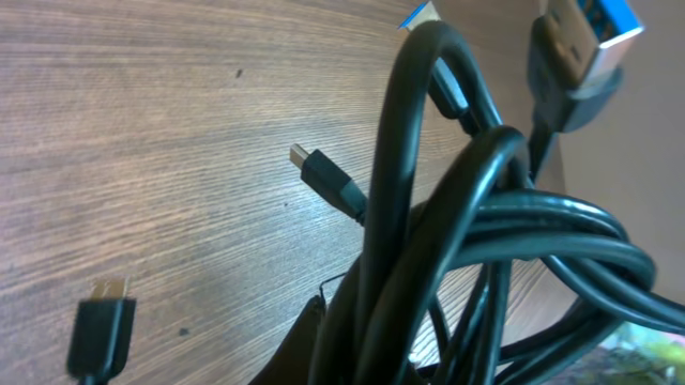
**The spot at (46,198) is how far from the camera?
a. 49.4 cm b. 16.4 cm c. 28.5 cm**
b

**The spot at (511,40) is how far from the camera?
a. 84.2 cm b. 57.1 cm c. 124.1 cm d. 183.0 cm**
b

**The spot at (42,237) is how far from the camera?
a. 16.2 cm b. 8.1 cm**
a

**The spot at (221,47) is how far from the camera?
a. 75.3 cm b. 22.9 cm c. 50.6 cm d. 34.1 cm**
b

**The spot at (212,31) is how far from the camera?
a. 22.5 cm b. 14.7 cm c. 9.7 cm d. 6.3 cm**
a

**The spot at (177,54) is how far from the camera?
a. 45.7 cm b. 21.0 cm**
b

